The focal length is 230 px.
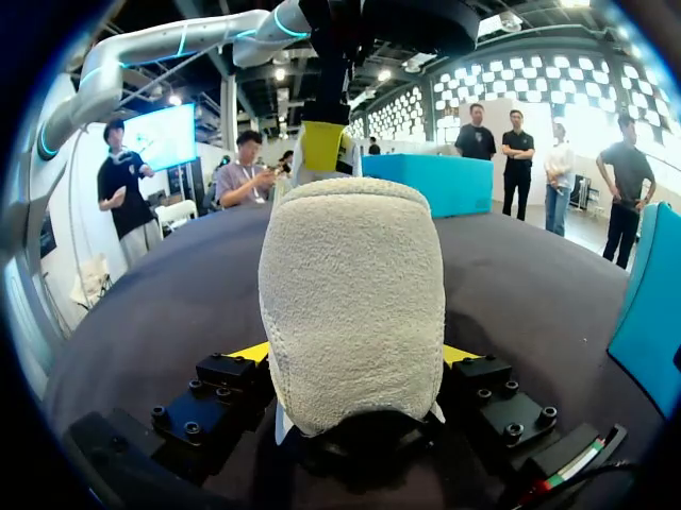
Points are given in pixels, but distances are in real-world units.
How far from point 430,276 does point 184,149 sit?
8.004 ft

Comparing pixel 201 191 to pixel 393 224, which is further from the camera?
pixel 201 191

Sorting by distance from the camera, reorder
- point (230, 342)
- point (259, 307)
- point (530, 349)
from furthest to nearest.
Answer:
point (259, 307) → point (230, 342) → point (530, 349)

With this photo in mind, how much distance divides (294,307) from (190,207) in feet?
7.681

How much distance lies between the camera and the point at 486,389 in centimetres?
6.2

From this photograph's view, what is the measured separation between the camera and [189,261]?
331mm

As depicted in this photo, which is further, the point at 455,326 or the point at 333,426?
the point at 455,326

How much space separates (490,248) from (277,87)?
708.4 centimetres

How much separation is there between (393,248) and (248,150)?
1799 mm

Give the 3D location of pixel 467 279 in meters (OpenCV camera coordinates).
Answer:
(0.128, 0.021, 0.231)

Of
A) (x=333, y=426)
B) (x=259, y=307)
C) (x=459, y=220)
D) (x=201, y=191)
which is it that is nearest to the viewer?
(x=333, y=426)

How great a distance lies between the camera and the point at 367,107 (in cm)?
596.3

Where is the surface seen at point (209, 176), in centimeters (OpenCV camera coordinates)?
(-339.7, -196.8, 413.7)

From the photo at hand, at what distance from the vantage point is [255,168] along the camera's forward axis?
5.200 ft

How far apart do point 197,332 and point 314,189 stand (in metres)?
0.195

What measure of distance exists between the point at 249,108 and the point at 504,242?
757.4 centimetres

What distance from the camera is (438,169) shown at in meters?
0.417

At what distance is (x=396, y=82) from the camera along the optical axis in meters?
4.844

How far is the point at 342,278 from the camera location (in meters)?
0.062

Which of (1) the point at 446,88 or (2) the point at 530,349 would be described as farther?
(1) the point at 446,88

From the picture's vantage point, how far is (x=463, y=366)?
7.6 cm

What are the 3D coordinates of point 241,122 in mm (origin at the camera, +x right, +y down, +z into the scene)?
(-3659, -4452, 5488)

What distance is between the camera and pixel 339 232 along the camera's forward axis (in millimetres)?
63
